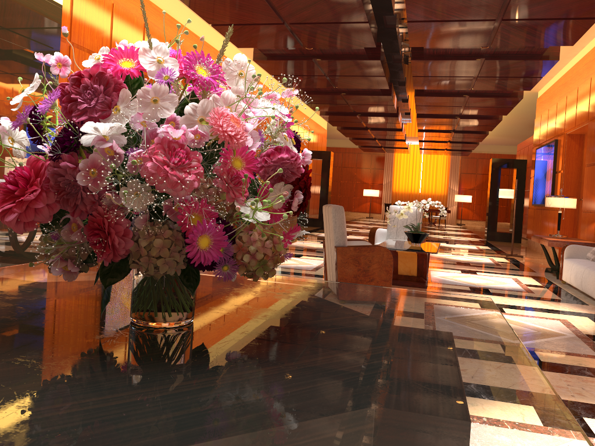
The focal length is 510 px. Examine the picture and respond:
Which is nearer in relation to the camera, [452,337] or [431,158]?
[452,337]

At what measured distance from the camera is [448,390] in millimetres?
849

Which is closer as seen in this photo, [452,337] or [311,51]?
[452,337]

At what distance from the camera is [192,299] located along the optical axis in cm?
115

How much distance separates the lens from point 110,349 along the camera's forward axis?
0.95 metres

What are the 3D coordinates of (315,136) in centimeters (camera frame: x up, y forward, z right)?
(252, 1961, 67)

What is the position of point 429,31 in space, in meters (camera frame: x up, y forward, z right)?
(2.24, 6.74, 1.73)

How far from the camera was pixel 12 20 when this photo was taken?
17.0 ft

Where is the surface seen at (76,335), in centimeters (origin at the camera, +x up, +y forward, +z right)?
(-26, 102, -44)

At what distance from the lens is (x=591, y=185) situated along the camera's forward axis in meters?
8.66

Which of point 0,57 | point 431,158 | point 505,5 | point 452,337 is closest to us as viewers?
point 452,337

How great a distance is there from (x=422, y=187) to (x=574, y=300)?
2140cm

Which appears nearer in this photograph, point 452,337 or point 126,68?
point 126,68

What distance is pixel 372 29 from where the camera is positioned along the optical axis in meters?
7.03

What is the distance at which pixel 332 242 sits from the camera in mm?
5098

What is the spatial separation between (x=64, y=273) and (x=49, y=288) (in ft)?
1.54

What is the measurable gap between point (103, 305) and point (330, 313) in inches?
22.2

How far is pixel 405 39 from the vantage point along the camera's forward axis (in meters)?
9.97

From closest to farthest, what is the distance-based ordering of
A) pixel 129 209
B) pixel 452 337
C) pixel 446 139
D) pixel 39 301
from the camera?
pixel 129 209 < pixel 452 337 < pixel 39 301 < pixel 446 139

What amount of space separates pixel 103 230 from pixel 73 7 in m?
6.14

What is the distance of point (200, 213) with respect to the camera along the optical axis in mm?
981

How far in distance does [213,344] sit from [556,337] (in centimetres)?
409

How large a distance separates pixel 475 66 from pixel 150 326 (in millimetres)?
8232
